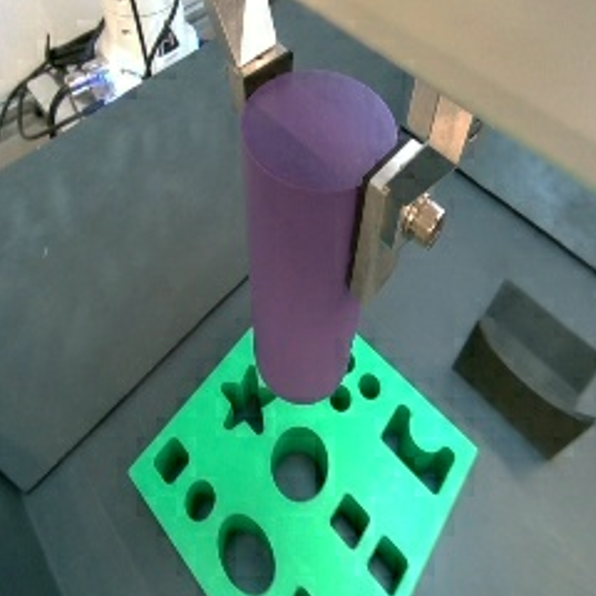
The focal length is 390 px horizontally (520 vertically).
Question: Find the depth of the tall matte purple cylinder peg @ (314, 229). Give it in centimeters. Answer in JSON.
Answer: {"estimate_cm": 11.6}

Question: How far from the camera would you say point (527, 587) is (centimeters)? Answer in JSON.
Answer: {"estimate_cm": 36.1}

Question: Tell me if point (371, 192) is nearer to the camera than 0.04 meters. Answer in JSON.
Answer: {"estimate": false}

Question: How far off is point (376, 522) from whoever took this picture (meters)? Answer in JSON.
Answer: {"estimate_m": 0.334}

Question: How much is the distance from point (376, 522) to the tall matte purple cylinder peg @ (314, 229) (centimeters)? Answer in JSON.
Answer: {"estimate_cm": 27.8}

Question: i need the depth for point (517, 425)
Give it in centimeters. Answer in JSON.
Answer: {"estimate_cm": 42.5}

